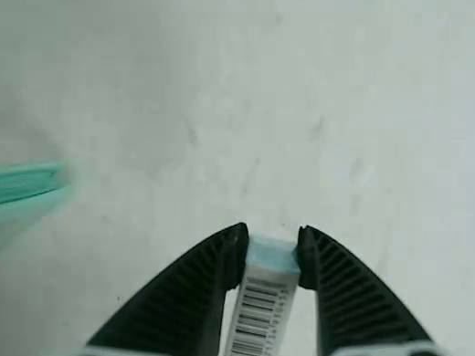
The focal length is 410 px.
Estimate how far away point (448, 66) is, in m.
0.25
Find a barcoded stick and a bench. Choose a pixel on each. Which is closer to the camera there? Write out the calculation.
Barcoded stick: pixel (259, 304), depth ≈ 12.9 cm
Bench: pixel (367, 73), depth ≈ 24.6 cm
Comparison: 12.9 < 24.6
Answer: barcoded stick
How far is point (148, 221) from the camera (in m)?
0.26
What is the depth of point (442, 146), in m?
0.26
